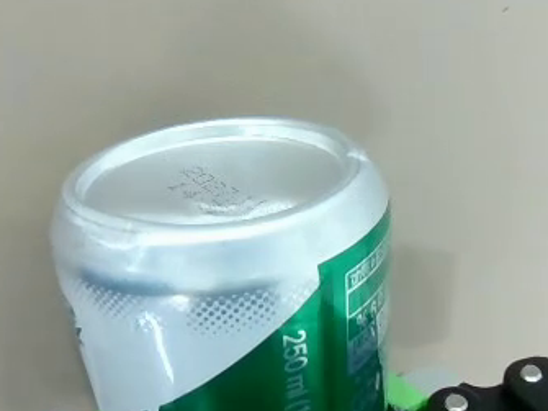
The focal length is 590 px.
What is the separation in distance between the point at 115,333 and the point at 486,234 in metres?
0.103

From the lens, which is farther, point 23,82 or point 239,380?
point 23,82

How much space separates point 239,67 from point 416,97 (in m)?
0.042

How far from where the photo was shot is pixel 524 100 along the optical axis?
14.0cm

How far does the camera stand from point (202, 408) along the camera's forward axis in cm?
8.8

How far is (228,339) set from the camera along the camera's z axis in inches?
3.35

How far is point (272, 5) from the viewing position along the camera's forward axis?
0.115 m

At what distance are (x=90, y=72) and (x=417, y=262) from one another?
0.090 meters

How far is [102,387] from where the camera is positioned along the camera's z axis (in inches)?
3.67

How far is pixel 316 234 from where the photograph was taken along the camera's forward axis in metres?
0.086

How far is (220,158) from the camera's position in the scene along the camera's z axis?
0.101m

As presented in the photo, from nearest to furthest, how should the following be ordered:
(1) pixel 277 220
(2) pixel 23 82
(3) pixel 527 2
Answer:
(1) pixel 277 220 < (2) pixel 23 82 < (3) pixel 527 2

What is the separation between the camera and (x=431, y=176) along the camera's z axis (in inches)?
5.47

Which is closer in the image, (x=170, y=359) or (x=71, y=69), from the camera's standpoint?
(x=170, y=359)

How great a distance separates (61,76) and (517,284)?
0.131 metres

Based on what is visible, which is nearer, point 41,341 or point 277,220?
point 277,220

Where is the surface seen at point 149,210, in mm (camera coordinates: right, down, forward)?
(-19, 1, 89)

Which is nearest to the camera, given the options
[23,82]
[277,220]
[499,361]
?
[277,220]

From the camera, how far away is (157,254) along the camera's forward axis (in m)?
0.082

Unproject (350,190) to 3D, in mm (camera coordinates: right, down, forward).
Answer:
(12, -2, 91)

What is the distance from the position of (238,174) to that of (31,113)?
46 mm

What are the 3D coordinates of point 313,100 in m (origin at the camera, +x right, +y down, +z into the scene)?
(0.009, -0.022, 0.125)

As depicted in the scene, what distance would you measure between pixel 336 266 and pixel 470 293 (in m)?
0.081
